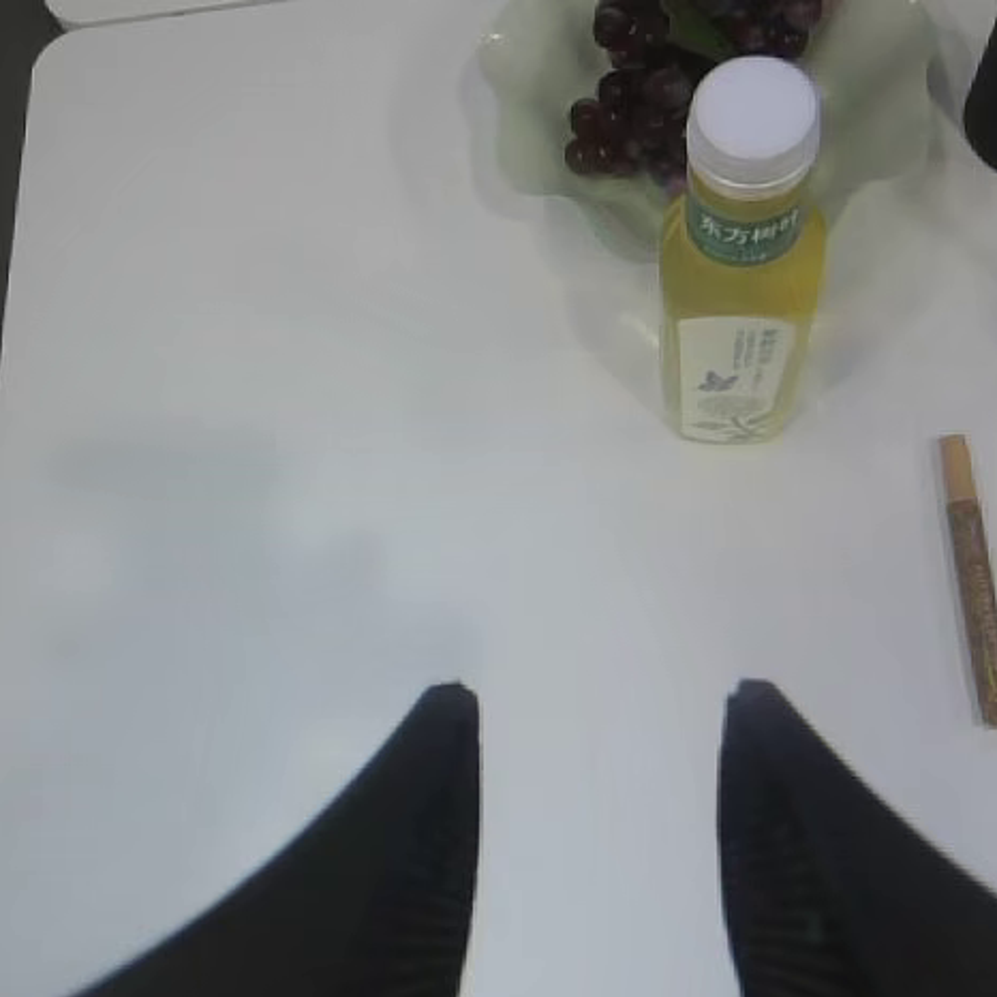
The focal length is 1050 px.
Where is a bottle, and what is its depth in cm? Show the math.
Position in the image: (741, 257)
Endpoints: (662, 250), (824, 250)
Span in the image = 824 − 662 = 162 px
Physical span ≈ 5.8 cm
Distance from the camera = focal length × physical span ÷ span in the image = 1050 × 5.8 ÷ 162 = 37.6 cm
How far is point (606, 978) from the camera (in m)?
0.422
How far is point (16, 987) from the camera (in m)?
0.441
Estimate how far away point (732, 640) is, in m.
0.464
